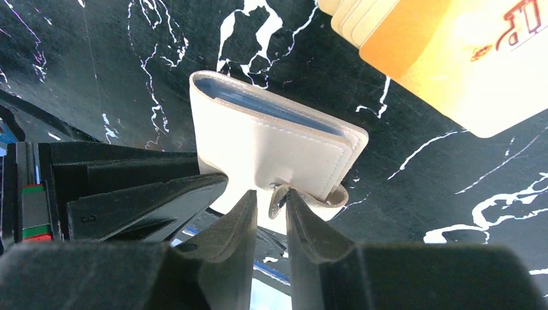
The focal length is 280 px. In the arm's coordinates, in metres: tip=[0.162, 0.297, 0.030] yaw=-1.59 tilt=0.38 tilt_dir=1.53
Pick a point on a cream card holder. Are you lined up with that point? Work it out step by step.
Cream card holder: at (274, 143)
Where the gripper would land: (271, 193)
Gap right in the picture ≈ 0.000 m
Gap up in the picture ≈ 0.036 m
Picture right, in the arm's axes = (cos(yaw), sin(yaw)) = (cos(-1.59), sin(-1.59)) = (-0.019, -1.000)
Picture up, in the arm's axes = (-sin(yaw), cos(yaw)) = (1.000, -0.019)
Move = gap right · picture right + gap up · picture up = 0.000 · (-0.019, -1.000) + 0.036 · (1.000, -0.019) = (0.036, -0.001) m
New position = tip + move = (0.162, 0.297) + (0.036, -0.001) = (0.198, 0.296) m
Length of the move = √(0.036² + (-0.001)²) = 0.036 m
Lined up (within 0.02 m)? 0.036 ≥ 0.02, so no
